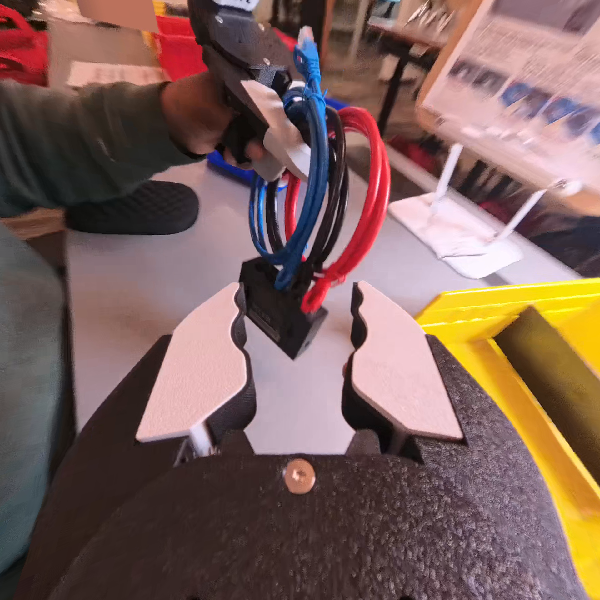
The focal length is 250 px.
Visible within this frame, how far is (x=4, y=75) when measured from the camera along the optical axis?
66.9 cm

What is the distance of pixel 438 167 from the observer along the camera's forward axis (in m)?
2.388

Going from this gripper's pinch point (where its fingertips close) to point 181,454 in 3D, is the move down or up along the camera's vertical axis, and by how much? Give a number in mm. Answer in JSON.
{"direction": "down", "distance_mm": 43}

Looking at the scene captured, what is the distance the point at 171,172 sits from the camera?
1.627 ft

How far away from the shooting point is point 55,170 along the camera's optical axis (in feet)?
0.941

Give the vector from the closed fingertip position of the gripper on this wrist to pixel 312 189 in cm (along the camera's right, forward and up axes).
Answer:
(0.8, 1.8, 6.3)

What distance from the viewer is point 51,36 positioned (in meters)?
0.830

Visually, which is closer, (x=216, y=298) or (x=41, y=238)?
(x=216, y=298)

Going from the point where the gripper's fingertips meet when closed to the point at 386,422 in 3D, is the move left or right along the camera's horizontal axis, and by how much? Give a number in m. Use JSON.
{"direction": "right", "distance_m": 0.023}

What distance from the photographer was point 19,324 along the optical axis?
0.770 ft

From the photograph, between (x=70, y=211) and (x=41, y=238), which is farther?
(x=41, y=238)

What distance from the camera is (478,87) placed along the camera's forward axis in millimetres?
357

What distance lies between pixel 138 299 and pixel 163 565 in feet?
1.096

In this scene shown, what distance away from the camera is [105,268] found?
13.31 inches

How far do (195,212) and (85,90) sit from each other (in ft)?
0.582

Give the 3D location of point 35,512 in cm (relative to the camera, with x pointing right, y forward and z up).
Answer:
(-20.4, 19.4, -16.4)

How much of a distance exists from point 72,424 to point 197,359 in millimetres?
261

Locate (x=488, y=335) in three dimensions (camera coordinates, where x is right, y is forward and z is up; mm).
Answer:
(251, 335, -48)

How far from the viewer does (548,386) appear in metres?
0.282

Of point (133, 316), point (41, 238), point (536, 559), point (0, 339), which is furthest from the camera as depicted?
point (41, 238)

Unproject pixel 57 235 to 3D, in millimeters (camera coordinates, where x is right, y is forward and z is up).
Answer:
(-441, 458, 118)

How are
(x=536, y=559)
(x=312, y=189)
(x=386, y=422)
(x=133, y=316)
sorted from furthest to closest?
(x=133, y=316)
(x=312, y=189)
(x=386, y=422)
(x=536, y=559)

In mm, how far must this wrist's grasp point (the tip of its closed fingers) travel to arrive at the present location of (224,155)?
191

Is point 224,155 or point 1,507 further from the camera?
point 224,155

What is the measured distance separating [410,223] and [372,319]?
1.507 feet

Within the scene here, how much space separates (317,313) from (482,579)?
161 mm

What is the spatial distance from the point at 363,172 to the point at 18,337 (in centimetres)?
64.9
